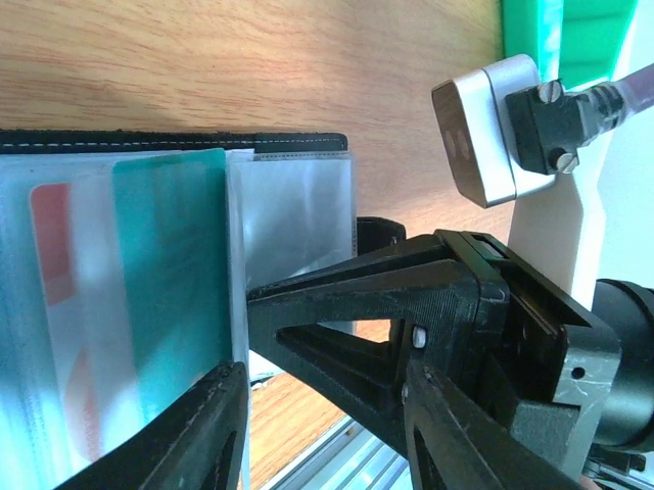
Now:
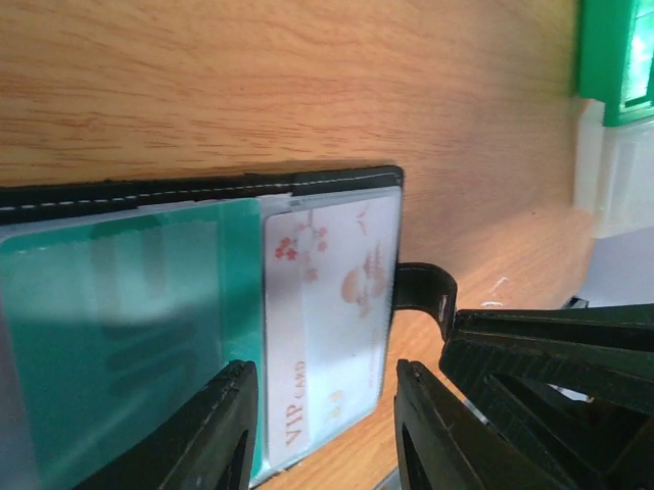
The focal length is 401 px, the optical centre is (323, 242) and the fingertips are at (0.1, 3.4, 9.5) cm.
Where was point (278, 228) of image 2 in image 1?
[246, 173]
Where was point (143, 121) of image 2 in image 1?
[142, 88]
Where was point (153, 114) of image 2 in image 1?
[149, 83]
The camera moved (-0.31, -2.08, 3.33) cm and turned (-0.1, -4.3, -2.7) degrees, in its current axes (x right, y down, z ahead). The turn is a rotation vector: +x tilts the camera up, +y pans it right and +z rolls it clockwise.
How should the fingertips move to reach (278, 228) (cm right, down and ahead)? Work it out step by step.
In image 1: (246, 173)
Lens distortion: small
Corrected for the turn = (246, 173) rotated by (0.1, 4.3, 2.7) degrees = (280, 170)
Disparity in y = 170 - 228 = -58 px
Pixels from centre = 170 - 242 = -72 px
Depth = (focal length · move down - pixels from centre · move ahead) / disparity = (401 · (-2.08) - (-72) · 3.33) / (-58) = (-834.08 - (-239.76)) / (-58) = -594.32 / (-58) = 10.2 cm
Right of the camera = (x - centre x) · depth / focal length = (278 - 323) · 10.2 / 401 = -1.1 cm
Down from the camera = (y - centre y) · depth / focal length = (228 - 242) · 10.2 / 401 = -0.4 cm
From the fingertips = (right, down, depth) - fingertips = (-1.1, -0.4, 10.2) - (0.1, 3.4, 9.5) = (-1.2, -3.8, 0.7) cm
If I closed now, would that point be between the fingertips? no
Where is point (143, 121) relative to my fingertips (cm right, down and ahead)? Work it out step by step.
In image 1: (142, 88)
Lens distortion: small
Corrected for the turn = (142, 88) rotated by (0.1, 4.3, 2.7) degrees = (184, 84)
Disparity in x = 184 - 143 = 41 px
Pixels from centre = 184 - 323 = -139 px
Depth = (focal length · move right - pixels from centre · move ahead) / disparity = (401 · (-0.31) - (-139) · 3.33) / 41 = (-124.31 - (-462.87)) / 41 = 338.56 / 41 = 8.3 cm
Right of the camera = (x - centre x) · depth / focal length = (143 - 323) · 8.3 / 401 = -3.7 cm
Down from the camera = (y - centre y) · depth / focal length = (121 - 242) · 8.3 / 401 = -2.5 cm
From the fingertips = (right, down, depth) - fingertips = (-3.7, -2.5, 8.3) - (0.1, 3.4, 9.5) = (-3.8, -5.9, -1.2) cm
If I closed now, would that point be between the fingertips? no
